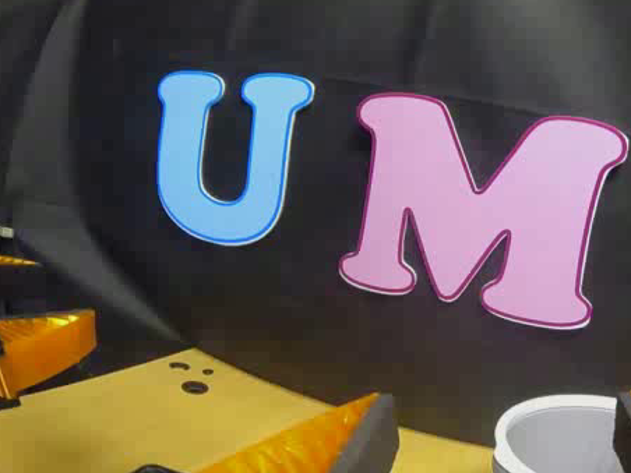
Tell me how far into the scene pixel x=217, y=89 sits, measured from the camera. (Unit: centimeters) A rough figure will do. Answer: 70 cm
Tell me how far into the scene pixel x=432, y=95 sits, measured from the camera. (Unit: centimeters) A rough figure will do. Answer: 53 cm
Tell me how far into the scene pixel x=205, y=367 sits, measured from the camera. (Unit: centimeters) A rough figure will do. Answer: 89 cm
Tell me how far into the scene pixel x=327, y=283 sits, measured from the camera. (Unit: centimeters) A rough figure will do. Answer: 68 cm
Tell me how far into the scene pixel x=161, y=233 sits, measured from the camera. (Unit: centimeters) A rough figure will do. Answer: 85 cm
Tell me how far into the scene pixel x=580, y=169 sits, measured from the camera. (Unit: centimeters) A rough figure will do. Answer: 45 cm
